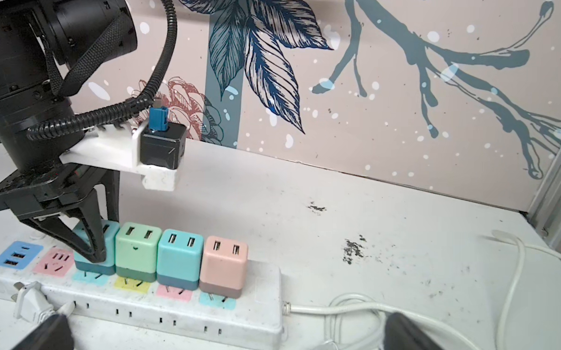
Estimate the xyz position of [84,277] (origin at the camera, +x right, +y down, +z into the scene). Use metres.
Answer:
(-0.190, 0.093, 0.285)

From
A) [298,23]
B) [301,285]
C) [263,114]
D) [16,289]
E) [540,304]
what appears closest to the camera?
[16,289]

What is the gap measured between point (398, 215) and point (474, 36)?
30.3cm

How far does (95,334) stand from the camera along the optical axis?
274 mm

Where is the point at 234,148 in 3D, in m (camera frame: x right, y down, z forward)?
(-0.110, -0.059, 0.708)

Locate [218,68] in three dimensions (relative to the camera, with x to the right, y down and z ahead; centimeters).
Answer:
(-13.5, -21.4, 64.9)

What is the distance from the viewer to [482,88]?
1.953ft

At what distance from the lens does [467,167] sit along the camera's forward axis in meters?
0.654

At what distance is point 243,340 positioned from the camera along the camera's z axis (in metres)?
0.290

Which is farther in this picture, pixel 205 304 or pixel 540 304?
pixel 540 304

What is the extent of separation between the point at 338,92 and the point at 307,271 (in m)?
0.359

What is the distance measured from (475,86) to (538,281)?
0.295 m

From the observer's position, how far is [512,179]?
0.648 metres

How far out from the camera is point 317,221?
49.7cm

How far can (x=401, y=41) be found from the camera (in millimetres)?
584

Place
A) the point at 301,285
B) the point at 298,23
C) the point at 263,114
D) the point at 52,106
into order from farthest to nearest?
1. the point at 263,114
2. the point at 298,23
3. the point at 301,285
4. the point at 52,106

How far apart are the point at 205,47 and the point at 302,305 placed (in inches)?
19.90

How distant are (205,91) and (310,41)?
0.795 ft

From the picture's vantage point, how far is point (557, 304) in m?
0.443

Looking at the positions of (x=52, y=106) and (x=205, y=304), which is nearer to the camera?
(x=52, y=106)

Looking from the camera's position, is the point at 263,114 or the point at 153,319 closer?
the point at 153,319

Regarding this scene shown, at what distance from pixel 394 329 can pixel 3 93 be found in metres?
0.259

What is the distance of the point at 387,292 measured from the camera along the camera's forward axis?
0.403m
